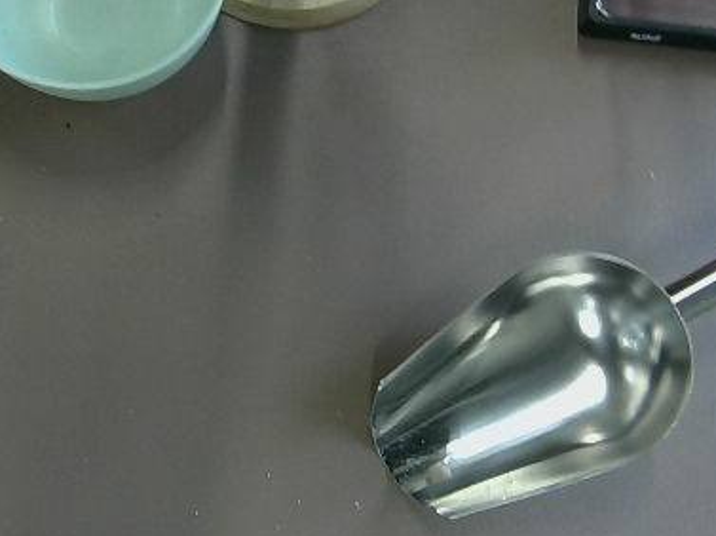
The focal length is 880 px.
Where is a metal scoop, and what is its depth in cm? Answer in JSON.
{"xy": [557, 377], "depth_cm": 40.5}
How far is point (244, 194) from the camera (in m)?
0.444
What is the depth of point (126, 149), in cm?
44.5
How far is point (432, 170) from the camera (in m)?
0.452
